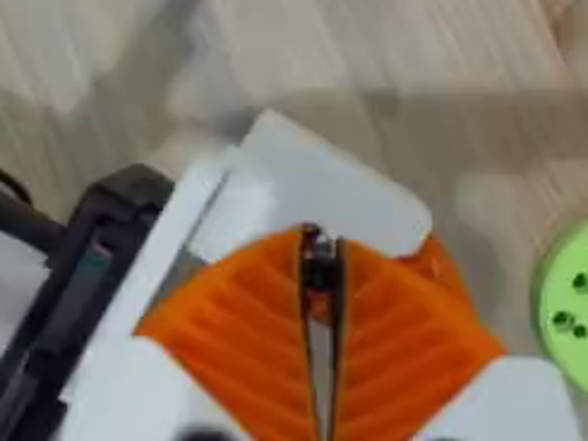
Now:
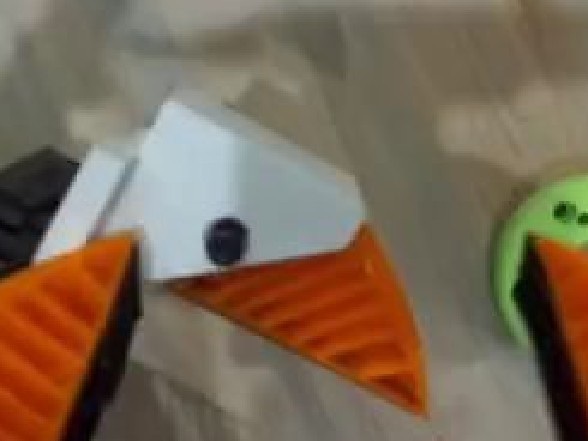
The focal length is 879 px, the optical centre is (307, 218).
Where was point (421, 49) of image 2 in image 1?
[465, 90]
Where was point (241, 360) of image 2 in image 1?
hidden
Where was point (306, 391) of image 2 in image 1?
hidden
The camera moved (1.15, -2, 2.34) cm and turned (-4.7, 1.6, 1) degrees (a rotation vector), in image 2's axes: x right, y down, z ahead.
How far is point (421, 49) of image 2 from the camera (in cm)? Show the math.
In image 1: (465, 90)
Lens distortion: small
With the camera's turn undone = (465, 90) rotated by (4.7, -1.6, -1) degrees = (439, 14)
Parallax in y = 14 - 49 = -35 px
Pixels from centre = 14 - 218 = -204 px
Depth = (focal length * move down - pixels from centre * move ahead) / parallax = (879 * (-2) - (-204) * 2.34) / (-35) = (-1758 - (-477.36)) / (-35) = -1280.64 / (-35) = 36.6 cm
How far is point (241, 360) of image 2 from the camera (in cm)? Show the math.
In image 1: hidden, so can't triangulate
Depth by eye: about 40.0 cm
